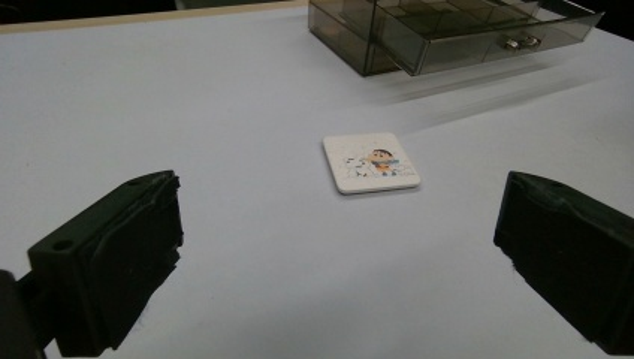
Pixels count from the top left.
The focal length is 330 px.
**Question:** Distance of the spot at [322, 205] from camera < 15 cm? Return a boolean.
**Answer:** False

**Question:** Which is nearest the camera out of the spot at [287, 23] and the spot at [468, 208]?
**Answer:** spot at [468, 208]

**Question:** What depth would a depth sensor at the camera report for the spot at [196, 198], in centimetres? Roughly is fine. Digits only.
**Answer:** 20

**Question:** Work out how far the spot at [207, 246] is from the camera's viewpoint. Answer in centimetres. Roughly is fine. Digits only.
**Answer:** 18

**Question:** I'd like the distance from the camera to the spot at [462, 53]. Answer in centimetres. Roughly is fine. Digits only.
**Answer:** 27

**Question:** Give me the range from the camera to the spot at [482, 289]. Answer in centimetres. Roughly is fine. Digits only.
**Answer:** 17

